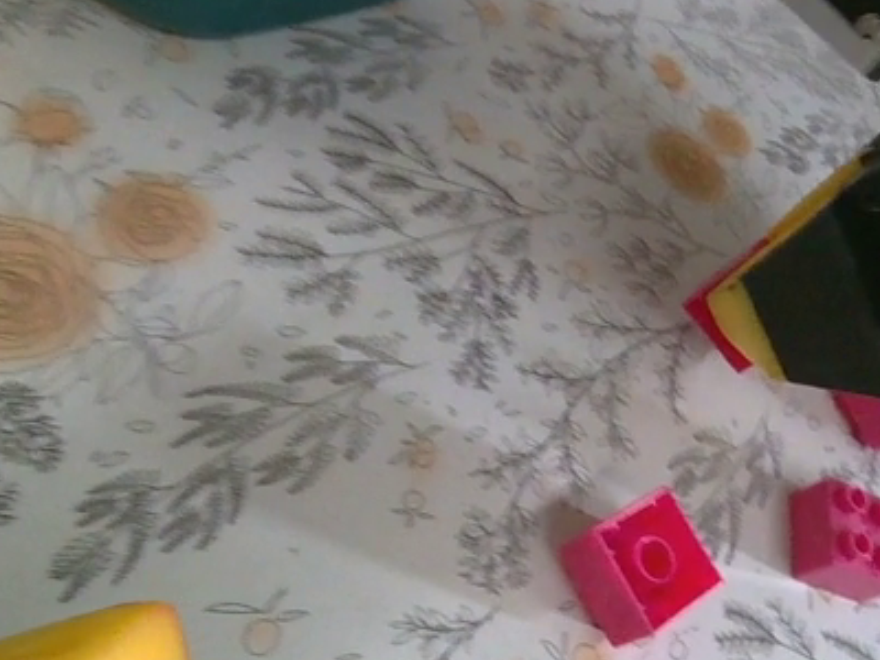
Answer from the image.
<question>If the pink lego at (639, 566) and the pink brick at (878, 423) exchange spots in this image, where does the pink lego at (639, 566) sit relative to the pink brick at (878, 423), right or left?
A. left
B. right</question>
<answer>B</answer>
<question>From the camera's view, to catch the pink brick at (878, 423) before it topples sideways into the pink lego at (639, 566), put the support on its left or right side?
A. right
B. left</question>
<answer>B</answer>
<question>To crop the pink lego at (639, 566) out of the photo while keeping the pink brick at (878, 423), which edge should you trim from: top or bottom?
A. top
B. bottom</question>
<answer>B</answer>
